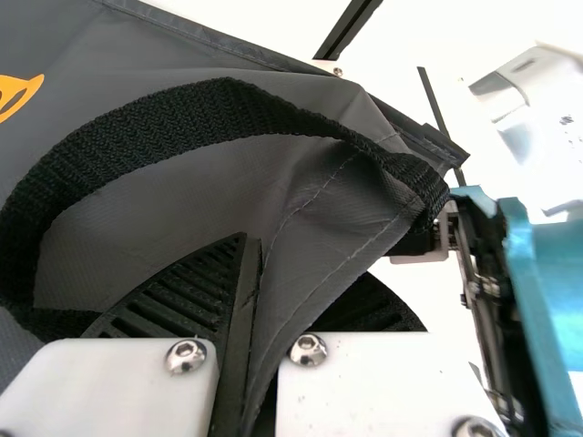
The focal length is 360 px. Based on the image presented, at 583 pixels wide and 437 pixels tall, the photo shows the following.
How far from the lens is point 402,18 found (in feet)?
1.477

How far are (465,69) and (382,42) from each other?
0.219m

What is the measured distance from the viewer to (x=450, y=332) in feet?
1.488

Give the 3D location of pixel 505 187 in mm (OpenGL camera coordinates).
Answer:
(351, 42, -579)

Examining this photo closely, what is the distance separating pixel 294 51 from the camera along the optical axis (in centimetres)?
45.8

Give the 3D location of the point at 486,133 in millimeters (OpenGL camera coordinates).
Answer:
(331, 135, -597)

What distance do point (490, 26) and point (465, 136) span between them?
15.9 centimetres

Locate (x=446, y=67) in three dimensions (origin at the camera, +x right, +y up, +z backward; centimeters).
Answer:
(26.2, 24.5, -59.5)

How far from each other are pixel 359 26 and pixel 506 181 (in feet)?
1.171

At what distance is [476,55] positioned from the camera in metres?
0.590

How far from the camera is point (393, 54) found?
0.523 metres

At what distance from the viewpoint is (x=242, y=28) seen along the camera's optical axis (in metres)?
0.395

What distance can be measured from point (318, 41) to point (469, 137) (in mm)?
300

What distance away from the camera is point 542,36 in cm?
57.9

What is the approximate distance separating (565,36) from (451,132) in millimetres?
279

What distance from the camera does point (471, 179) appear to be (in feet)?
1.805

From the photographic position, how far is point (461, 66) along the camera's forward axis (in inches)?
23.88
